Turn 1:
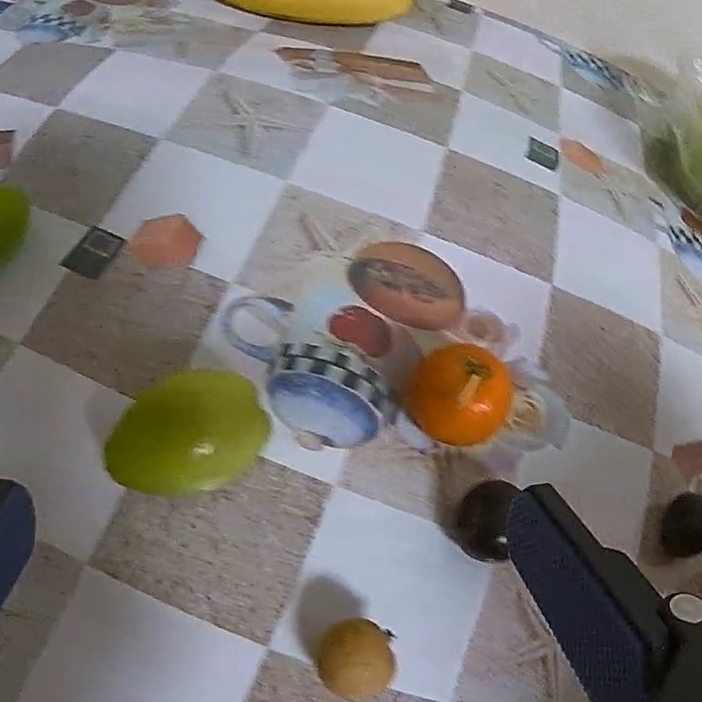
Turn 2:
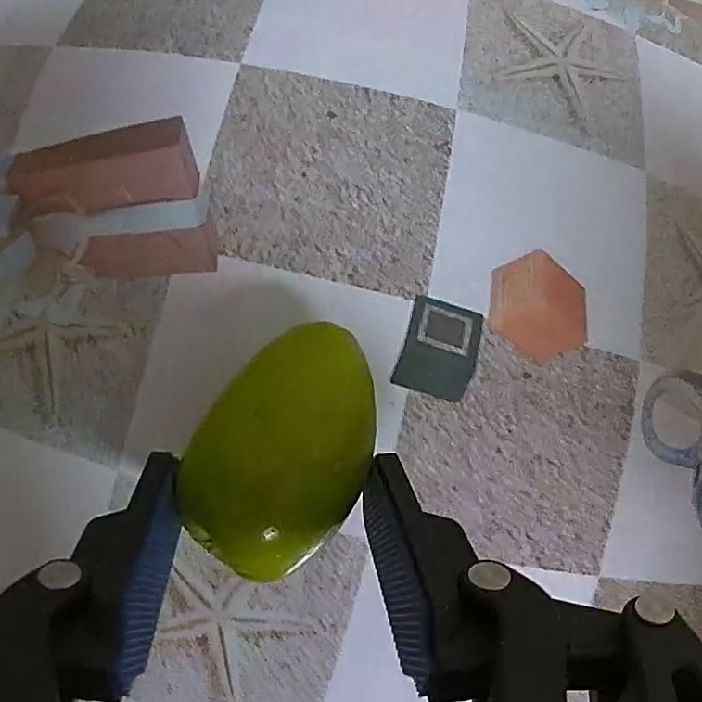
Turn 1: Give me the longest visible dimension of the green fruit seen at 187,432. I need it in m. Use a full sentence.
Physically, the green fruit seen at 187,432 is about 0.054 m in length.
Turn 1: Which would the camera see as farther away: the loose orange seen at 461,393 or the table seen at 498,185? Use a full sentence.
Looking at the loose orange seen at 461,393 and the table seen at 498,185, the one further back is the table.
